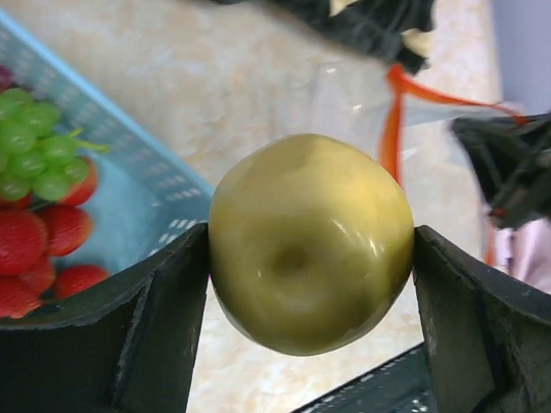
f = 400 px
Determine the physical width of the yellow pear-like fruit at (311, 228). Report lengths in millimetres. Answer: Around 64 millimeters, I'd say.
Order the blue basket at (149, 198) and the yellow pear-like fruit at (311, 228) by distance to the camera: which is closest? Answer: The yellow pear-like fruit, I think.
